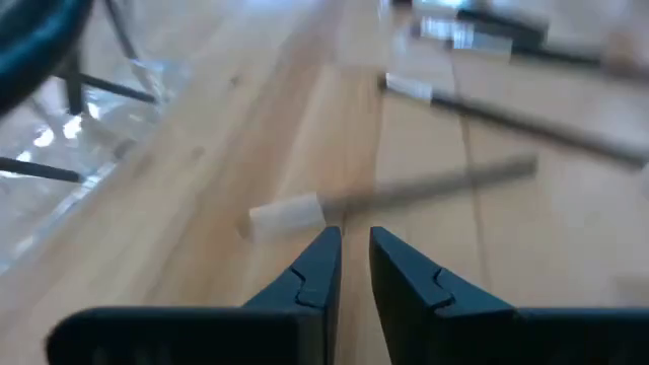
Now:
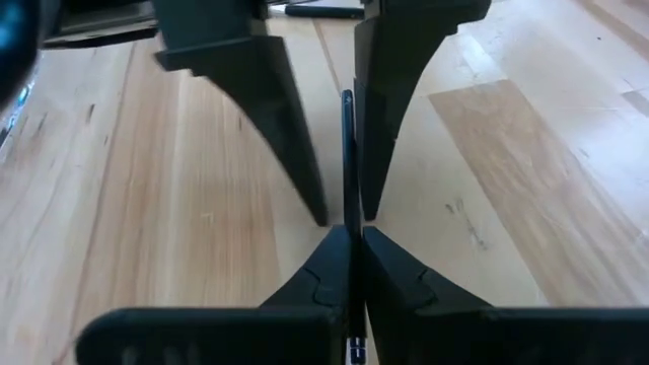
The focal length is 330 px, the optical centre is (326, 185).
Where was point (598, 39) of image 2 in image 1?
out of view
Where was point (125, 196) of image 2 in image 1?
[187, 281]
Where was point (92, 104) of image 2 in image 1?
[199, 151]
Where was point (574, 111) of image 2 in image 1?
out of view
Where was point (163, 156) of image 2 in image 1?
[244, 244]
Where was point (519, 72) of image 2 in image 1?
out of view
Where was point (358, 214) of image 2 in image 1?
moved
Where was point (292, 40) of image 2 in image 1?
[429, 136]
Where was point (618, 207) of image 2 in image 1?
out of view
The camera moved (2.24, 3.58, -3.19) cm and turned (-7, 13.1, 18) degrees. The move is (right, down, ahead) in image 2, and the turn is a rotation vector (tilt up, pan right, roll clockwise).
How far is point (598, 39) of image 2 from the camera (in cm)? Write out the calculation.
Match in image 1: out of view, so can't triangulate
Depth by eye ~ 18.6 cm
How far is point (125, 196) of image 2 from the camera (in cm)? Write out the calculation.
Match in image 1: (187, 281)
Lens distortion: small
With the camera's turn undone = (187, 281) rotated by (7, -13.1, -18) degrees = (131, 301)
Disparity in y = 301 - 196 = 105 px
Pixels from centre = 301 - 185 = 116 px
Depth = (focal length * move down - pixels from centre * move ahead) / disparity = (330 * 3.58 - 116 * (-3.19)) / 105 = (1181.4 - (-370.04)) / 105 = 1551.44 / 105 = 14.8 cm
